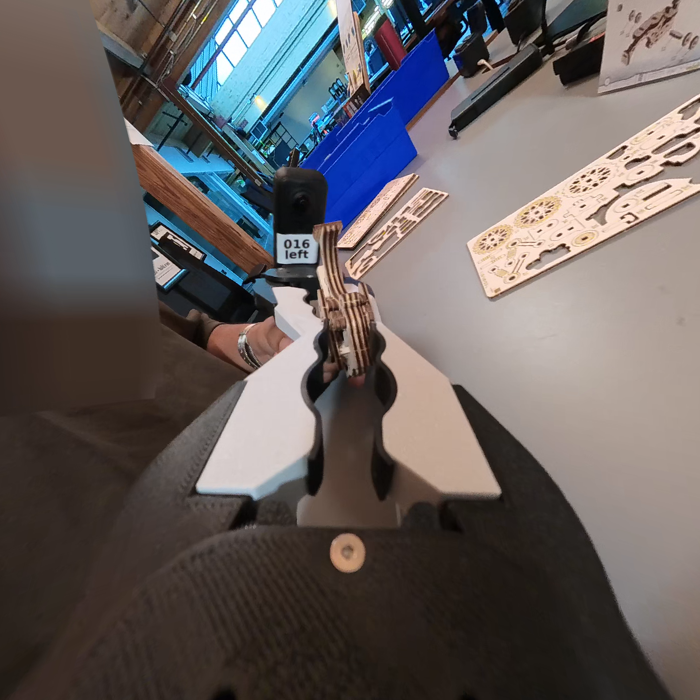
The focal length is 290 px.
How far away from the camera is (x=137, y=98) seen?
436.4 centimetres

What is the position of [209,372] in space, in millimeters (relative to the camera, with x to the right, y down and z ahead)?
(-150, 23, 312)

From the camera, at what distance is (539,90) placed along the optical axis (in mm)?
374

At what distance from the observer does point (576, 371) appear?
15.3 centimetres

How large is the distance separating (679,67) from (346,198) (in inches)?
18.31

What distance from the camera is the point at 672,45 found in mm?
221

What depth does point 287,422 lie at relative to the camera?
3.12 inches

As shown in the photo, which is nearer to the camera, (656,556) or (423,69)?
(656,556)

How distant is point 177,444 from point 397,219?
453mm

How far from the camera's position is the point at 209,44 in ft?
16.083

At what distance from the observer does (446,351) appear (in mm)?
224

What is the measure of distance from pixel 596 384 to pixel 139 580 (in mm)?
183

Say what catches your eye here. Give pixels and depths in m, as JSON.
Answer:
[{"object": "instruction sheet", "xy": [644, 41], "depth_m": 0.235}, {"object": "blue bin", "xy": [371, 144], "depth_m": 0.548}]

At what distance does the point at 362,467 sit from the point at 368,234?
1.338ft

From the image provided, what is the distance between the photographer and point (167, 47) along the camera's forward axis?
433.8 centimetres

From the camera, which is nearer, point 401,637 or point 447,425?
point 401,637

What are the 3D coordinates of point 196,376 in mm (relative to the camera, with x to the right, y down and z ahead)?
(-157, 27, 300)

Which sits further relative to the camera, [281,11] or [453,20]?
[281,11]
